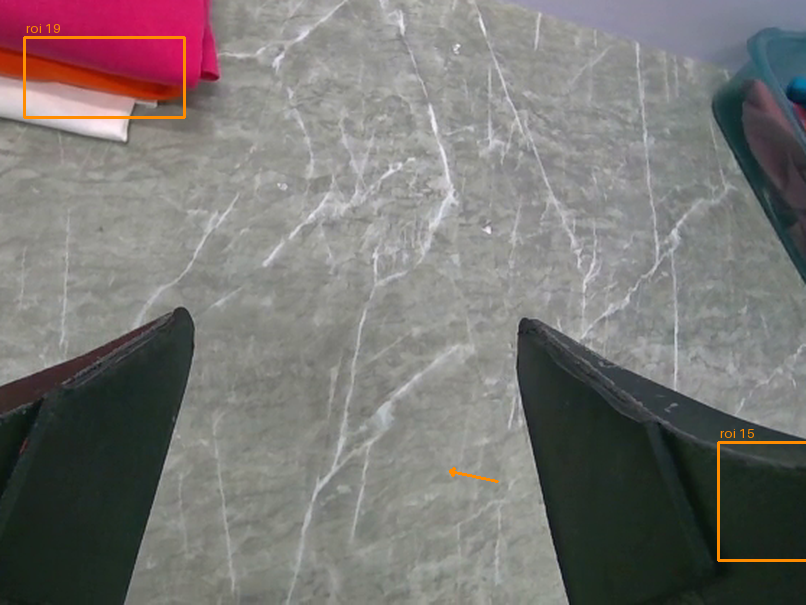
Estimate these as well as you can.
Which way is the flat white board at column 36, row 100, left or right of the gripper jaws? left
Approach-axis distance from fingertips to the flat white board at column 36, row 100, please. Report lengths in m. 0.223
